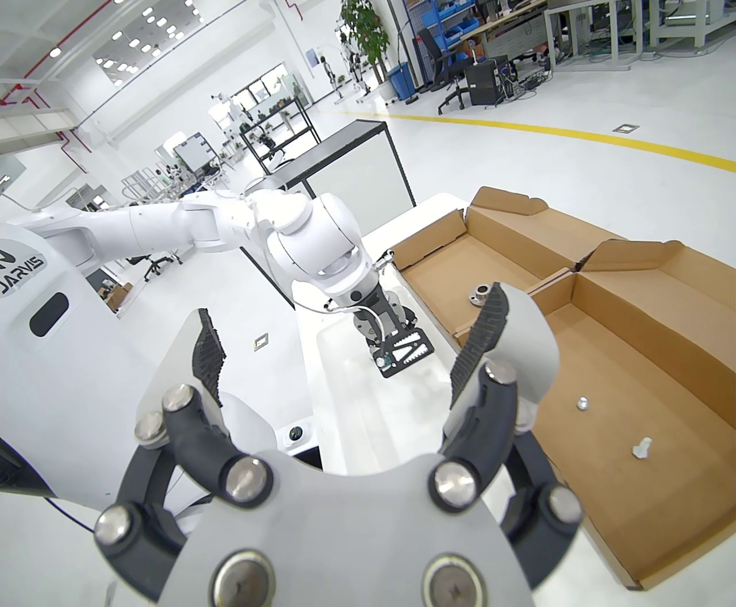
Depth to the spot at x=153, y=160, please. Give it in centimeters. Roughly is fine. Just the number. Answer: 523
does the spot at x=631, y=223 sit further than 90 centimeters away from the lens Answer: yes
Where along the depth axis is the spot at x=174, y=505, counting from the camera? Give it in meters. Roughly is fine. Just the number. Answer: 0.40
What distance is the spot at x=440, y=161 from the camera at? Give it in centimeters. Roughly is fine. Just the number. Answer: 261
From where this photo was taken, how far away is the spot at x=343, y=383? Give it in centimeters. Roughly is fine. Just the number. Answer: 55
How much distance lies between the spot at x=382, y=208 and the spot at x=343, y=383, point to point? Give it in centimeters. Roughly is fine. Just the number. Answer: 81
